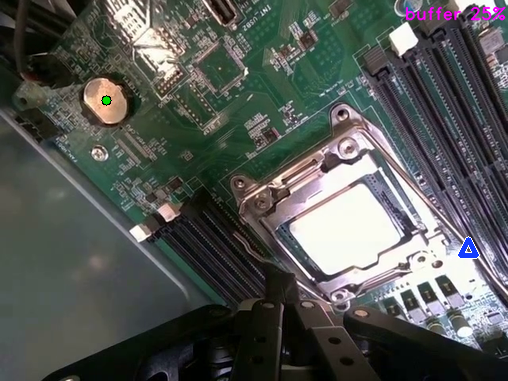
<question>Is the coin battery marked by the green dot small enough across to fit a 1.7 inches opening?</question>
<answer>yes</answer>
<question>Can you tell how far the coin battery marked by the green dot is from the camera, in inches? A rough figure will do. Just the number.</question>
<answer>5</answer>
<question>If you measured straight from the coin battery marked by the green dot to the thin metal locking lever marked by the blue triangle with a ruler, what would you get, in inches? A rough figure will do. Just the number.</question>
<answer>7</answer>
